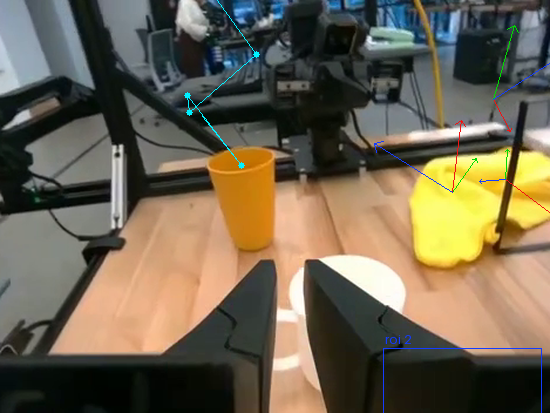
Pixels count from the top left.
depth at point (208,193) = 0.69 m
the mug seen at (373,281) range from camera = 0.30 m
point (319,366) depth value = 0.09 m
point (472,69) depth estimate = 4.14 m
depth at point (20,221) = 2.37 m
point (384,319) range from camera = 0.07 m
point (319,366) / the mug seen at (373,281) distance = 0.22 m
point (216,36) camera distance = 3.62 m
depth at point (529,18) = 3.82 m
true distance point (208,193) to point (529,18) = 4.47 m
